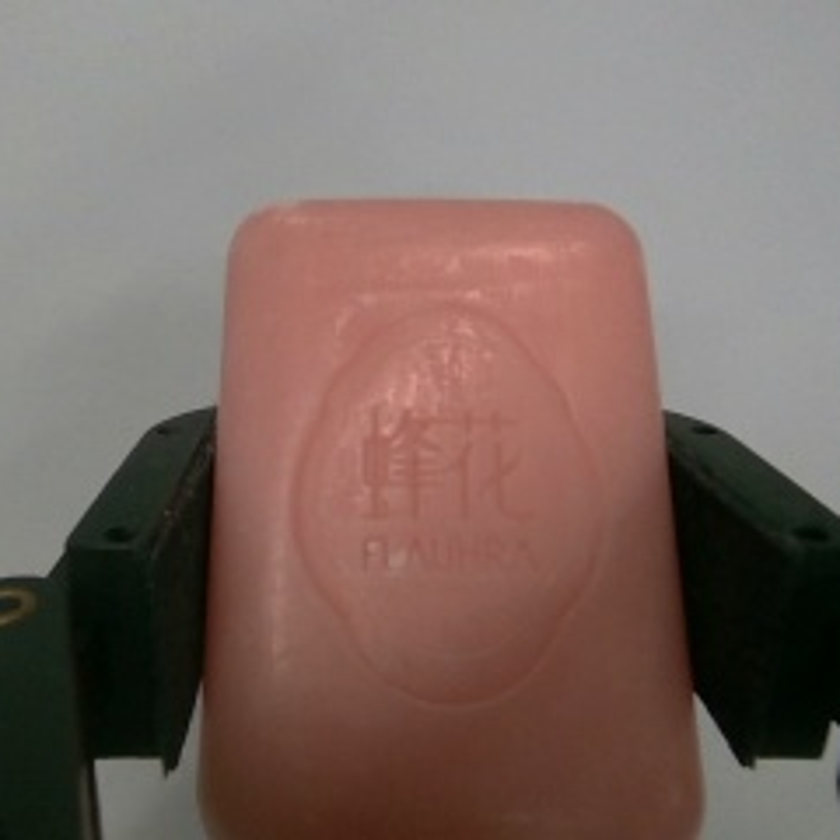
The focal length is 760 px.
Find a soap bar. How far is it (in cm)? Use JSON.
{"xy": [446, 680], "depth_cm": 7.5}
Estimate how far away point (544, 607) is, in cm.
7.6
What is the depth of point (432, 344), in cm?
8.2
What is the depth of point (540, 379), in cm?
8.1
